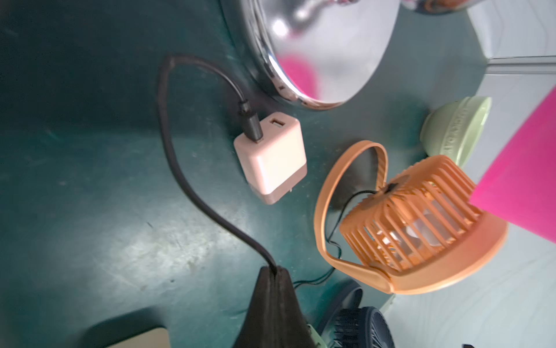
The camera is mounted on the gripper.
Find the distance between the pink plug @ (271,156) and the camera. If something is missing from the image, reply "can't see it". 4.4 inches.
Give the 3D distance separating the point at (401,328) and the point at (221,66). 41.9 inches.
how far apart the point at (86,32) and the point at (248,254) 6.4 inches.
